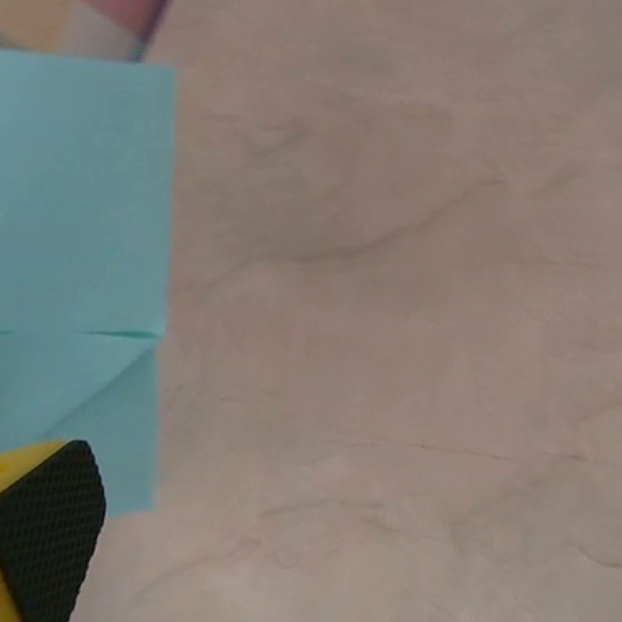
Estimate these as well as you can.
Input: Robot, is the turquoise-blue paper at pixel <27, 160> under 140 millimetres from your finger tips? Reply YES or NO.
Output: NO
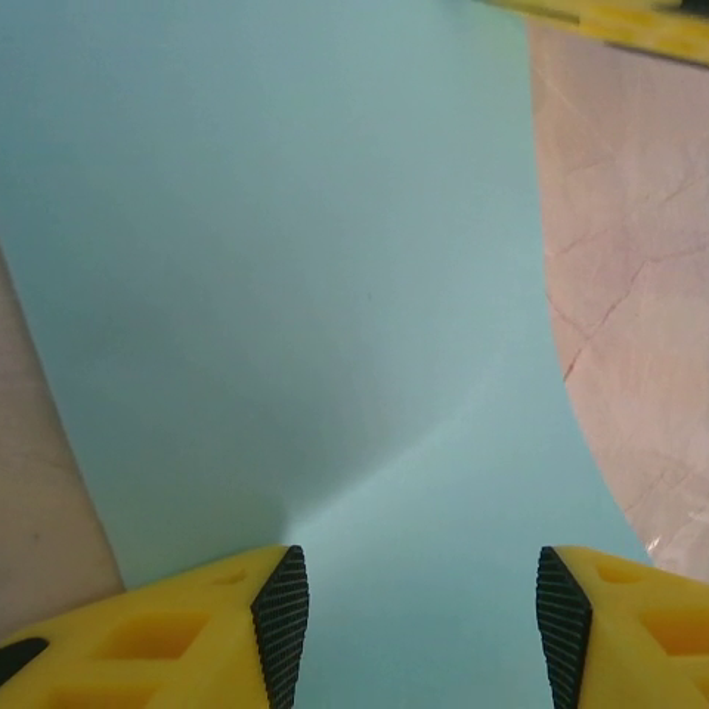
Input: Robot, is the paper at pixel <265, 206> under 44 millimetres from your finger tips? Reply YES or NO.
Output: NO
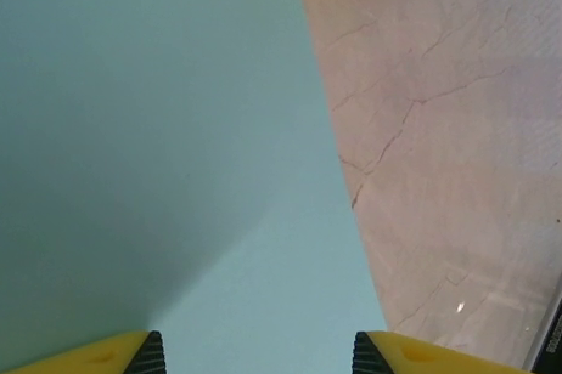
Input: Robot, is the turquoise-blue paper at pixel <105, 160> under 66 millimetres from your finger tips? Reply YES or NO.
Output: YES
